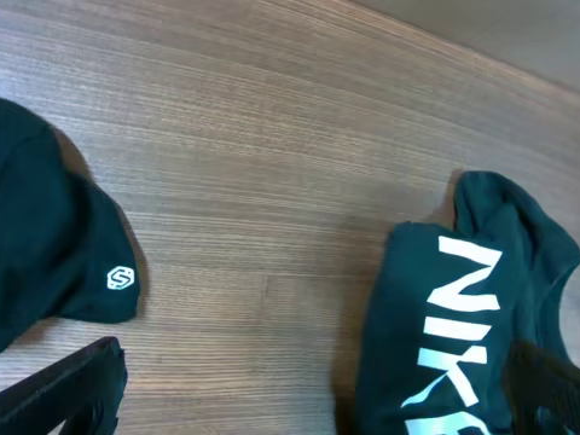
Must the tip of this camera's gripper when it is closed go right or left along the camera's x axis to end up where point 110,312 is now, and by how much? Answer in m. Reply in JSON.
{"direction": "left", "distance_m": 0.133}

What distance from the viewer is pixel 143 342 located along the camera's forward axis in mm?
307

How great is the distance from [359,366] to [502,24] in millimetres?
378

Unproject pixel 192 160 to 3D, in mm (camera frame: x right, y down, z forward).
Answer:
(-80, -48, 333)

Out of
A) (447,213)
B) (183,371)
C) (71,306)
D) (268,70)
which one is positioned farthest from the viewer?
(447,213)

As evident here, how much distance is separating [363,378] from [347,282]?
0.280ft

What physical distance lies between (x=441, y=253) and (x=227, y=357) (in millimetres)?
201

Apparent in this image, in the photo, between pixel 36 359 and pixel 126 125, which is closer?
pixel 36 359

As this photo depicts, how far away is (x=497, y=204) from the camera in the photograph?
41.1 cm

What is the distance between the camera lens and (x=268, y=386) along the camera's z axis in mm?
332

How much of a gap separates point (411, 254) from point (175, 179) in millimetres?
208

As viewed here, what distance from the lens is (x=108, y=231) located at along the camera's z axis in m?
0.294

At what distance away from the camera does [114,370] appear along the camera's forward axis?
9.3cm

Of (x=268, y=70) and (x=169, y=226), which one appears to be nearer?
(x=169, y=226)

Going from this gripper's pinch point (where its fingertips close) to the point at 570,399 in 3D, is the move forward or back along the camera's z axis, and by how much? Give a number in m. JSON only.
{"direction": "back", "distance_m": 0.028}

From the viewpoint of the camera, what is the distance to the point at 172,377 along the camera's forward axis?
31.0 cm

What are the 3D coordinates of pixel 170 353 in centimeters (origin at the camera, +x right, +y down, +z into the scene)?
(-9.3, 10.6, 31.2)

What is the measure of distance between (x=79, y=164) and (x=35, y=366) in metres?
0.147

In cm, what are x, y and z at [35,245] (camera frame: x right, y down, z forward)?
(-16.2, 1.8, 26.0)

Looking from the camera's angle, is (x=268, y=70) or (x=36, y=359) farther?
(x=268, y=70)

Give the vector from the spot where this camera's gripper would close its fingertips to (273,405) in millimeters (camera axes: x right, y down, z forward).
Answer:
(-19, 125, 237)

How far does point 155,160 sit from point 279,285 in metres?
0.147

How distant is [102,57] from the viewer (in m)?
0.319

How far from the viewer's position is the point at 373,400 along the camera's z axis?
1.074 feet

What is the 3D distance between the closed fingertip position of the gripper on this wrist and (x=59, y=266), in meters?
0.241

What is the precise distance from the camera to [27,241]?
0.259 metres

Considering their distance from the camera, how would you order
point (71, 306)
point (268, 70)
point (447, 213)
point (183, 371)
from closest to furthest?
point (71, 306) < point (183, 371) < point (268, 70) < point (447, 213)
